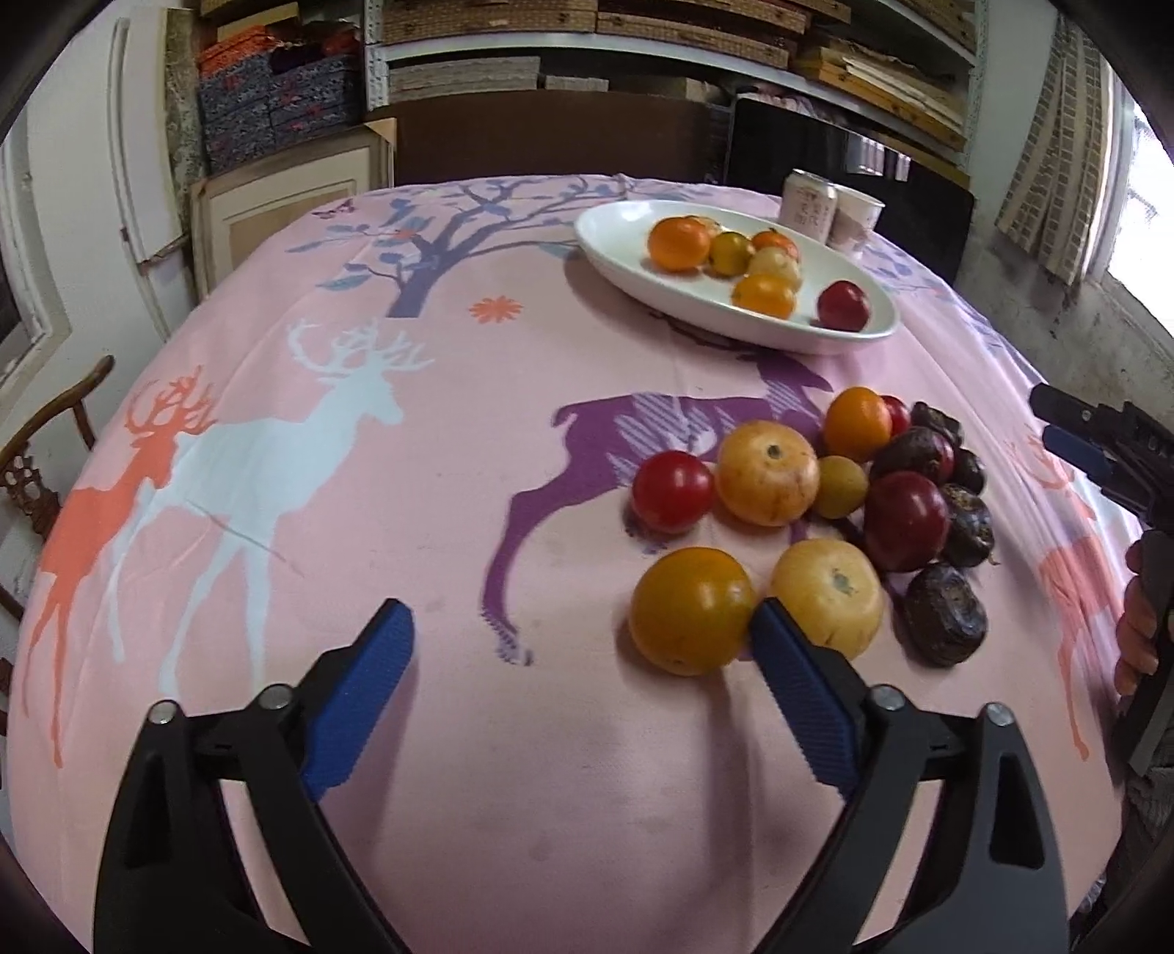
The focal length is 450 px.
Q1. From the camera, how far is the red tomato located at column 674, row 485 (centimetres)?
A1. 15.2 centimetres.

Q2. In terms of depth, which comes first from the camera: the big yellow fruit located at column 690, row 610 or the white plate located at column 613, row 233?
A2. The big yellow fruit.

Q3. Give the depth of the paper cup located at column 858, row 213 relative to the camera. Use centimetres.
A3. 39.1 centimetres.

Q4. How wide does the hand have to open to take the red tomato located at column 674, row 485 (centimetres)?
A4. 3.0 centimetres.

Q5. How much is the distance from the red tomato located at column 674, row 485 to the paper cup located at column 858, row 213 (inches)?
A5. 19.7 inches.

